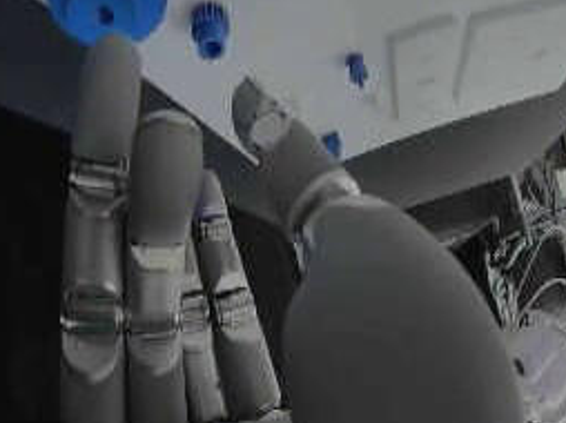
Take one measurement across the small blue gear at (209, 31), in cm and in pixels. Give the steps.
Actual size ≈ 2.7 cm
Edges: (209, 1), (209, 58)
Size in the image = 58 − 1 = 57 px
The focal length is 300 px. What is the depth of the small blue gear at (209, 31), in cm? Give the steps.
Distance from the camera = focal length × actual size / size in the image = 300 × 2.7 / 57 = 14.2 cm
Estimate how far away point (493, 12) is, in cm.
15.9
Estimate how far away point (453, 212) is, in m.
1.27
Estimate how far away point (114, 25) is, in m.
0.12
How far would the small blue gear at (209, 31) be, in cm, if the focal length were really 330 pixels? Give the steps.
Distance from the camera = focal length × actual size / size in the image = 330 × 2.7 / 57 = 15.6 cm
